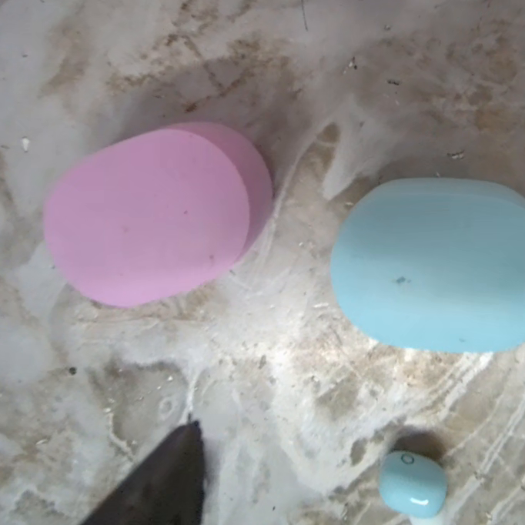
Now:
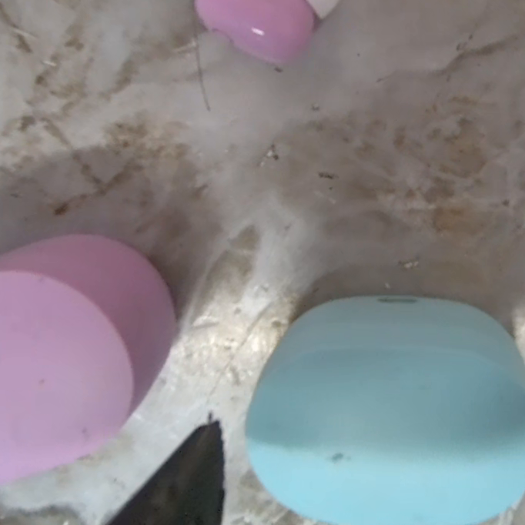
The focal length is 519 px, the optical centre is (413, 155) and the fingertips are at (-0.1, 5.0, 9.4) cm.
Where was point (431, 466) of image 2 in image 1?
[472, 296]
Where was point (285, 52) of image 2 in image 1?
out of view
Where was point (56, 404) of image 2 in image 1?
[192, 232]
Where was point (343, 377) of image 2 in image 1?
[406, 221]
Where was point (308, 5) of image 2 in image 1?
out of view
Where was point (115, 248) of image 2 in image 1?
[232, 133]
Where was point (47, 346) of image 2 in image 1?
[190, 186]
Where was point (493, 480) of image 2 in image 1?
[520, 311]
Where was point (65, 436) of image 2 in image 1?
[196, 260]
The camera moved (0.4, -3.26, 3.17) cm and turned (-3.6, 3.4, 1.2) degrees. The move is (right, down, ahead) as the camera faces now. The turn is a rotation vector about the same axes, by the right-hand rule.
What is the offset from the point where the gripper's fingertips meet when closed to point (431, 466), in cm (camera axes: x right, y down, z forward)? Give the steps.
Match in image 1: (472, 296)
Lens distortion: small
Without the rotation = (472, 296) rotated by (3.6, -3.4, -1.2) degrees = (443, 260)
Parallax in y = 260 - 466 = -206 px
Pixels from centre = 260 - 155 = 105 px
Depth = (focal length × move down - pixels from centre × move ahead) / parallax = (519 × (-3.26) - 105 × 3.17) / (-206) = (-1691.94 - 332.85) / (-206) = -2024.79 / (-206) = 9.8 cm
Right of the camera ≈ 0.3 cm
Down from the camera ≈ 5.5 cm
From the fingertips = (right, down, depth) - fingertips = (0.3, 5.5, 9.8) - (-0.1, 5.0, 9.4) = (0.4, 0.5, 0.4) cm
Between the fingers? yes
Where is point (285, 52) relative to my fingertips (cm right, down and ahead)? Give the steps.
Match in image 1: out of view, so can't triangulate
Depth by eye ≈ 9.8 cm
Right of the camera ≈ -2.4 cm
Down from the camera ≈ -1.8 cm
From the fingertips = (right, down, depth) - fingertips = (-2.4, -1.8, 9.8) - (-0.1, 5.0, 9.4) = (-2.3, -6.8, 0.4) cm
Between the fingers? no
